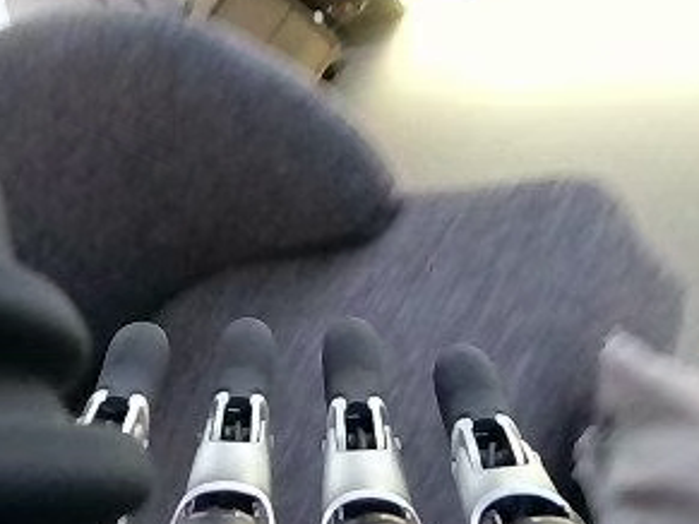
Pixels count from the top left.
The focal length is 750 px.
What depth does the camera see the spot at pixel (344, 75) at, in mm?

About 1890 mm

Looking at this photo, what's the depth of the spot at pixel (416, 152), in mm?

About 1456 mm

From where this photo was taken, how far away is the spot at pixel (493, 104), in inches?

About 53.9 in

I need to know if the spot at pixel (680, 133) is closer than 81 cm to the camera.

No

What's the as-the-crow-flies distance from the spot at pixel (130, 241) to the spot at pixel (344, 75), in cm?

About 119.7 cm

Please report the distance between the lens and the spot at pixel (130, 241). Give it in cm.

About 80.9 cm

